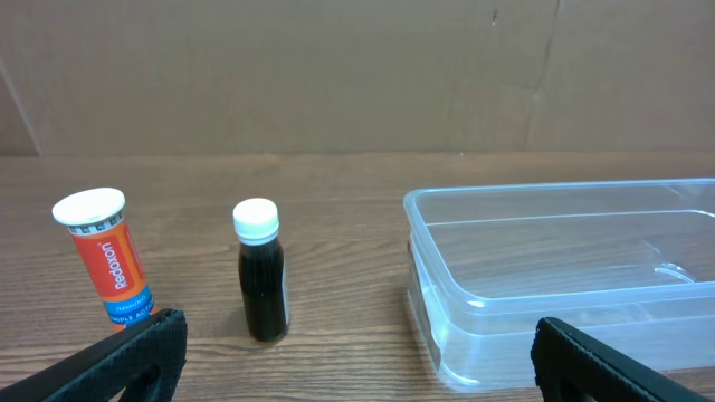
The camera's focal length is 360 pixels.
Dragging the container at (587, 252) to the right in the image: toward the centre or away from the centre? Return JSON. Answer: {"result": "away from the centre"}
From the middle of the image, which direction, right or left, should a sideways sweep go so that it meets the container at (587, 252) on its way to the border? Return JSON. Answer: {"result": "right"}
